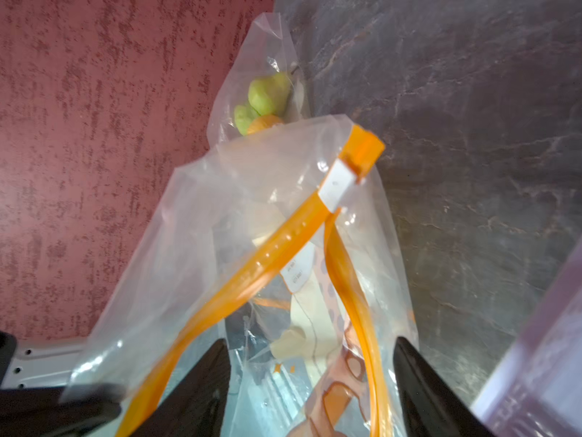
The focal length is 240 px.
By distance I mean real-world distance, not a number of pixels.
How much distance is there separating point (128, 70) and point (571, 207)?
0.72 metres

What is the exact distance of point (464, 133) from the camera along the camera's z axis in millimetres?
195

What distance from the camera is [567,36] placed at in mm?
146

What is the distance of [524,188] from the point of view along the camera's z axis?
0.518ft

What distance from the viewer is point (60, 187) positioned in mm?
557

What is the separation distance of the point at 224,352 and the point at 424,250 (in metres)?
0.19

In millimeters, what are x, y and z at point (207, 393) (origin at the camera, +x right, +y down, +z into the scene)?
(-26, 52, 81)

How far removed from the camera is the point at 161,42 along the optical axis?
0.56 meters

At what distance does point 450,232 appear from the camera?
0.649 ft

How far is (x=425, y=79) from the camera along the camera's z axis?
9.07 inches

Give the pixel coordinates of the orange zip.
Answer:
(266,263)

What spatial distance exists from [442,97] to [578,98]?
0.302 feet

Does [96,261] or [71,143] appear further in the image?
[96,261]

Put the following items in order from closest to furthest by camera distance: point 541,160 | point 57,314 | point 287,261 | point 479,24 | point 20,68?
point 287,261 → point 541,160 → point 479,24 → point 20,68 → point 57,314

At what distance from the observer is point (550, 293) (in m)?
0.14

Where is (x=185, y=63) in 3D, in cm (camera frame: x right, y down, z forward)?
(-24.3, -33.8, 58.8)

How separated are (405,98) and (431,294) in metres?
0.18
